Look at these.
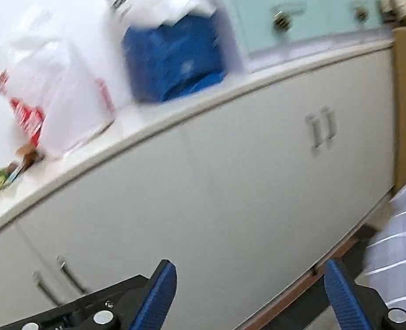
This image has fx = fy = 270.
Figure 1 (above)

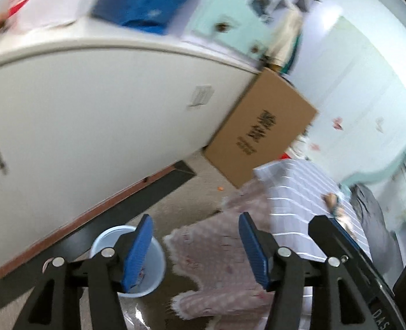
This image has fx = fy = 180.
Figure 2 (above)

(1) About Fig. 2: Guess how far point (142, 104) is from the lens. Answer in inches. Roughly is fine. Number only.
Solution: 19
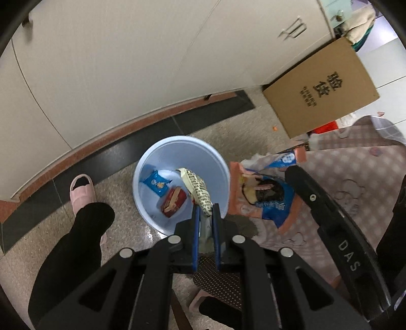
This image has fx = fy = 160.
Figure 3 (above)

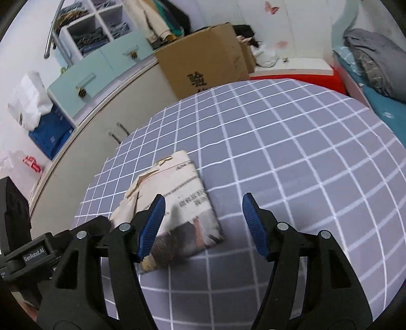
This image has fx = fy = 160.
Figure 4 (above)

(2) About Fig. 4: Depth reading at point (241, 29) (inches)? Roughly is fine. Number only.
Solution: 35
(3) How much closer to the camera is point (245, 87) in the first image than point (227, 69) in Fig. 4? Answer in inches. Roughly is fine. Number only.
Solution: 7
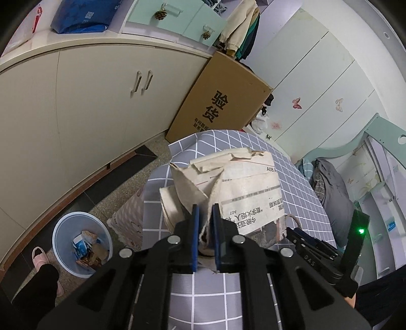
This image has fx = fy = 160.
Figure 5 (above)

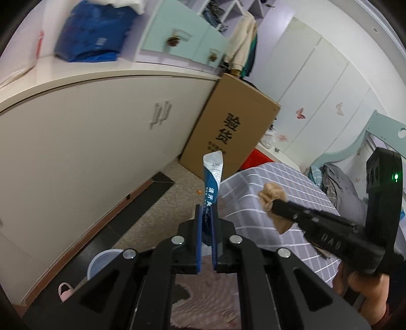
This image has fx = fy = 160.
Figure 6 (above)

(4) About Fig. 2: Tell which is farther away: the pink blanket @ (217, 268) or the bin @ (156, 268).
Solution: bin
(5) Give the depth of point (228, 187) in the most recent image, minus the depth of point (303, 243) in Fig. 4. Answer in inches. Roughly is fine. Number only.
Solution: 11
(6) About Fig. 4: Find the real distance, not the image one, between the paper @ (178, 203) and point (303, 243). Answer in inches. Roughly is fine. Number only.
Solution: 4
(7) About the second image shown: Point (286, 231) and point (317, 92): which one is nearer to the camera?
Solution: point (286, 231)
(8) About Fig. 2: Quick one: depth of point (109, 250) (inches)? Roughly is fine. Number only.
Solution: 3
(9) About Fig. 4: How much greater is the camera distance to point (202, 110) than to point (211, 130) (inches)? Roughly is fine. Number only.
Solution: 2
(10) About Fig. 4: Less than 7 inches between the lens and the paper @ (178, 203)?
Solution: yes
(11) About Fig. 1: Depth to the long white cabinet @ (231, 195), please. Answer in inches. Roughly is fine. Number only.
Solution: 25
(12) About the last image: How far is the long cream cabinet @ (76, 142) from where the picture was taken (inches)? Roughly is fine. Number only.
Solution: 12
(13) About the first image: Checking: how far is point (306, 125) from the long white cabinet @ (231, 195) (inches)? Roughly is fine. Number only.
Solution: 11
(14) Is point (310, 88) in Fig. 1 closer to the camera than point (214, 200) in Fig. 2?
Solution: yes
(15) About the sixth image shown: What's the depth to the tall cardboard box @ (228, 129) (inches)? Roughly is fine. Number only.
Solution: 41
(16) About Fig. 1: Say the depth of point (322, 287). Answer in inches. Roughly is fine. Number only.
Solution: 34
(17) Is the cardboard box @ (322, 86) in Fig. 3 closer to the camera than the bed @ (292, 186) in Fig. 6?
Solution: no
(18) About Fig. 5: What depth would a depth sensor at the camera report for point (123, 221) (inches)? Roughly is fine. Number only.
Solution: 12
